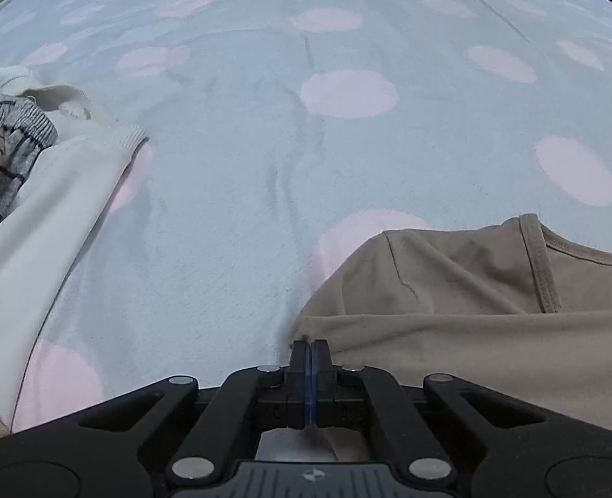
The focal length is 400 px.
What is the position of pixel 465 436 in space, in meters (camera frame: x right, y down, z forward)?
(0.032, 0.038, 0.070)

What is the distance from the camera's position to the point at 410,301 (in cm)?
16.9

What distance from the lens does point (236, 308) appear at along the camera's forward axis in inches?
7.24

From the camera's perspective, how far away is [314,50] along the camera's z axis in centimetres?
33.0

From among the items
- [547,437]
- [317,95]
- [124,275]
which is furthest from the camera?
[317,95]

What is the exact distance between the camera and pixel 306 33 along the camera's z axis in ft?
1.155

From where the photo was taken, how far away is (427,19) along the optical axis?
389mm

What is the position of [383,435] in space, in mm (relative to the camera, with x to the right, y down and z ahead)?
(15, 36, 71)

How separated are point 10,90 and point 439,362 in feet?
1.206

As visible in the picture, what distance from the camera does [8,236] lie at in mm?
185

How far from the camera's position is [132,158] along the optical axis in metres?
0.240

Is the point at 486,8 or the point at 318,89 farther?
the point at 486,8

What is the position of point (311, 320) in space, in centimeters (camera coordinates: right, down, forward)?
(0.2, 2.9, 16.4)

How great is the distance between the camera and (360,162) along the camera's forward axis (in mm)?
242

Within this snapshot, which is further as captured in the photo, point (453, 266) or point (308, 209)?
point (308, 209)

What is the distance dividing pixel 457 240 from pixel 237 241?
0.362ft

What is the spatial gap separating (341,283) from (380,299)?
1.8 centimetres

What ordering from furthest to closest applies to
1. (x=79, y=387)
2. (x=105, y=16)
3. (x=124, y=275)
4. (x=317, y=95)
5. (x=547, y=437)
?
1. (x=105, y=16)
2. (x=317, y=95)
3. (x=124, y=275)
4. (x=79, y=387)
5. (x=547, y=437)

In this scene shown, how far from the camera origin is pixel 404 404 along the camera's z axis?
8.3 cm

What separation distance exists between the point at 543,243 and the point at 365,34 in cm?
28.0

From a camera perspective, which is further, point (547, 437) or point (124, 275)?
point (124, 275)

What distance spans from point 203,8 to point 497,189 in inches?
15.06

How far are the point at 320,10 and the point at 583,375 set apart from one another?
0.417 metres
